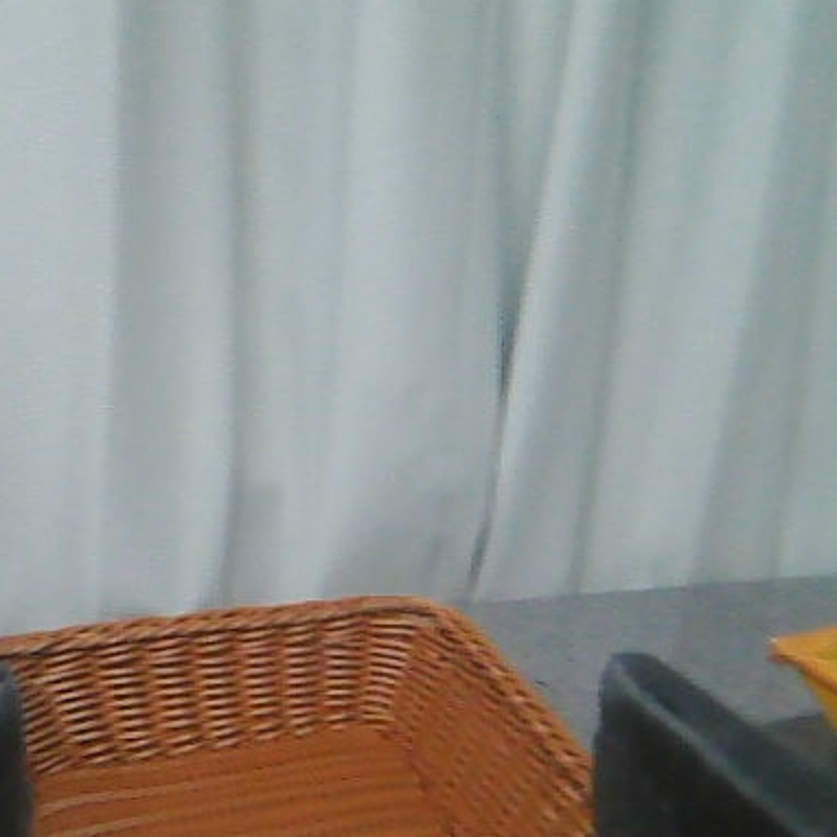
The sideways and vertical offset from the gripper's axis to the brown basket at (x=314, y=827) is 0.007 metres to the right and 0.227 metres down.
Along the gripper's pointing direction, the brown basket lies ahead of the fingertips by 0.280 metres.
